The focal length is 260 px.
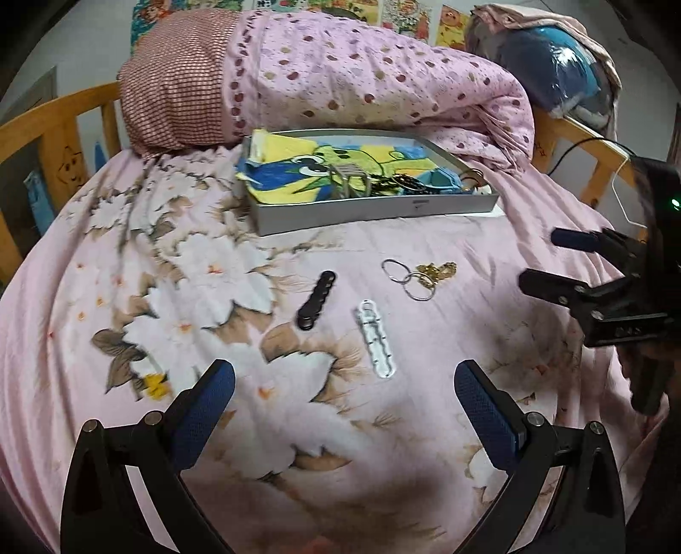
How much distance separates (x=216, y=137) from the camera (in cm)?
38.5

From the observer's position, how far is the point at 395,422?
135 millimetres

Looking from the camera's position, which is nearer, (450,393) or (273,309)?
(450,393)

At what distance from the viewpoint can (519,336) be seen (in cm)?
18.6

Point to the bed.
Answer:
[107, 264]

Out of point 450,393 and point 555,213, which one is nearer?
point 450,393

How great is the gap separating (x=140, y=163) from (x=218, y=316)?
1.401ft

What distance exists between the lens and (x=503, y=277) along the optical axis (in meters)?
0.24

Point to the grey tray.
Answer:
(374,215)

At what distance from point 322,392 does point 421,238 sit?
191 millimetres

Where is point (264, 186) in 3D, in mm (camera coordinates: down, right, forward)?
(-131, -99, 311)

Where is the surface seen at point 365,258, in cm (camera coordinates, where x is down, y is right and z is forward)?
(-2.5, 2.1, 23.3)

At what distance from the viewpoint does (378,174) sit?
0.37m

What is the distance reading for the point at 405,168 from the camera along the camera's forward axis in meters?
0.40

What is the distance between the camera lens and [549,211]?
364mm

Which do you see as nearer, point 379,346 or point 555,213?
point 379,346

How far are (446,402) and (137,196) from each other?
0.41 meters

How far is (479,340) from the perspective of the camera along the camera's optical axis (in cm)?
18.4

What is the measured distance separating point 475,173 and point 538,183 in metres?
0.26
